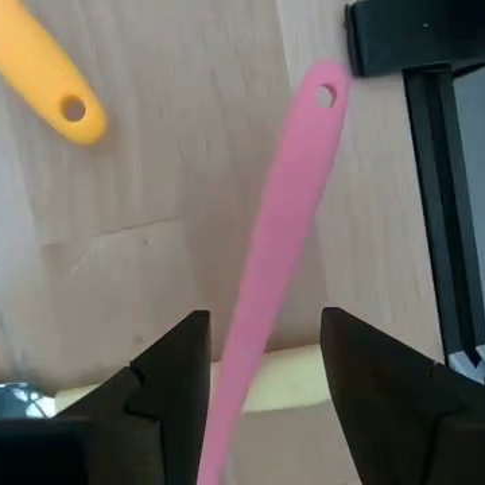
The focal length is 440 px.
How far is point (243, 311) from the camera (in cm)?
13.4
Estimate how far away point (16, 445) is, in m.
0.04
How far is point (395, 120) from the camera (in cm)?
16.5
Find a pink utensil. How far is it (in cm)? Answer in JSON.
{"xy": [303, 160], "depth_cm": 12.6}
